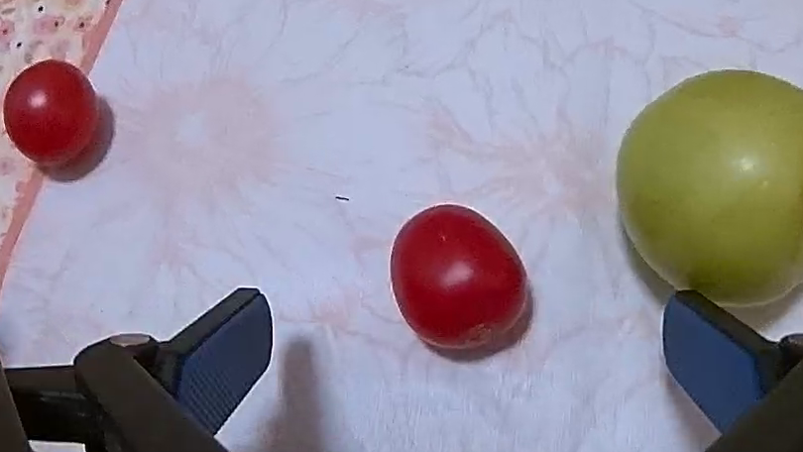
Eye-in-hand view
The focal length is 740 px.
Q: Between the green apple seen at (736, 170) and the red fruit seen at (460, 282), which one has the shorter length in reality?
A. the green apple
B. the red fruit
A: B.
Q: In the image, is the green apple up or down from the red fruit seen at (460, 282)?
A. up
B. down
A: A.
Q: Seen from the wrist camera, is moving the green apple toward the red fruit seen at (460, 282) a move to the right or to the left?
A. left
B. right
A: A.
